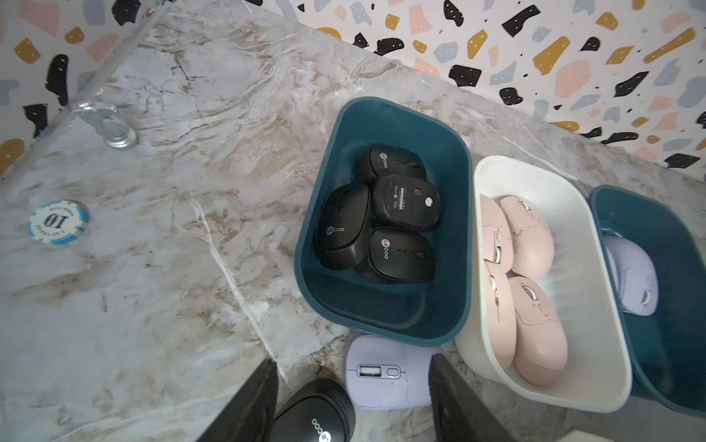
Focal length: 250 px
A mislabeled point sits on the black mouse located at [313, 416] although it was supposed to mark the poker chip located at [57, 221]. Is the mistake an offset to the left or right?
A. left B. right
Answer: B. right
If the poker chip located at [57, 221] were removed, would the number of items to the right of the gripper, from the camera's view, go down?
A. yes B. no
Answer: B. no
If the picture were flipped upside down, would the poker chip located at [57, 221] be below the loose lavender mouse located at [386, 374]?
A. yes B. no
Answer: A. yes
Which of the loose lavender mouse located at [386, 374] or the poker chip located at [57, 221] leaves more empty space between itself and the top of the image?
A. the loose lavender mouse B. the poker chip
Answer: A. the loose lavender mouse
